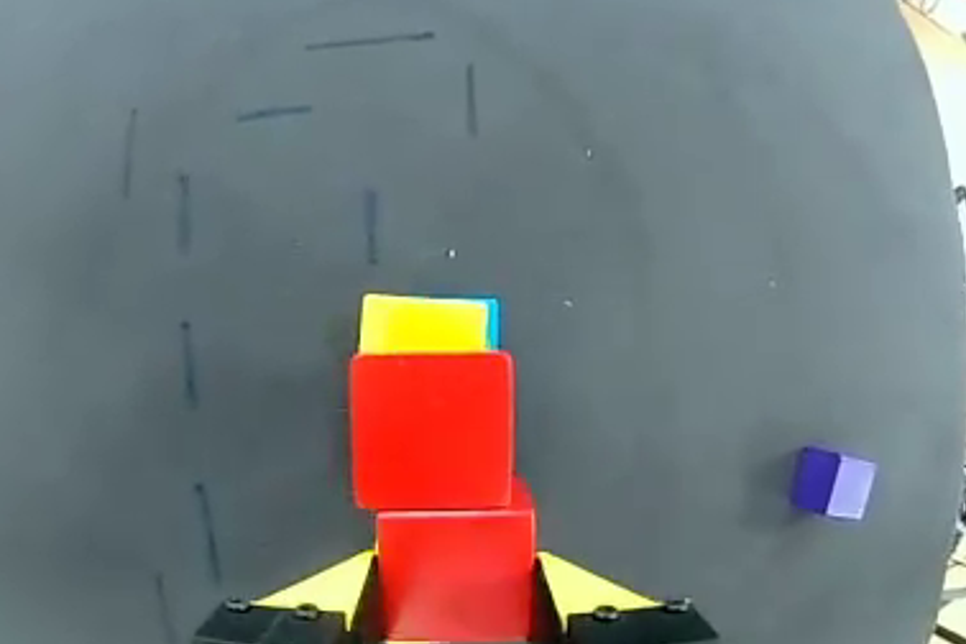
Q: Given the small purple cube at pixel (829, 484) and the red cube at pixel (433, 415), return the one closer to the camera. Reply in plain English.
A: The red cube is nearer.
Q: I'm wondering whether the red cube at pixel (433, 415) is less wide than 5 cm. Reply YES or NO.
A: YES
